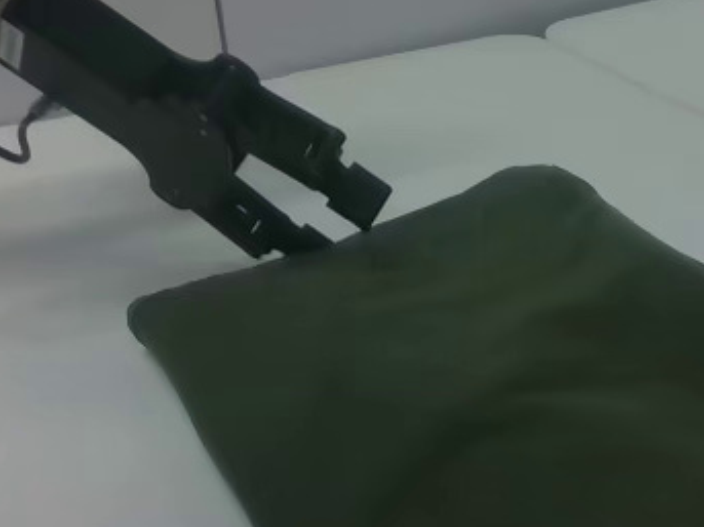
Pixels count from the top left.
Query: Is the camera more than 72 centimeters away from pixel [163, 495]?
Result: no
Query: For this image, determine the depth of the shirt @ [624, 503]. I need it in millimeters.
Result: 365 millimeters
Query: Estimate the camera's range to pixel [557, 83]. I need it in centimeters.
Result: 73.6 centimeters
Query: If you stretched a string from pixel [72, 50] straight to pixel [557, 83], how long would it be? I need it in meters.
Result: 0.335 meters
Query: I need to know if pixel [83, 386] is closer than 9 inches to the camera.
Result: no
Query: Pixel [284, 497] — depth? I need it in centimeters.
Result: 38.5 centimeters
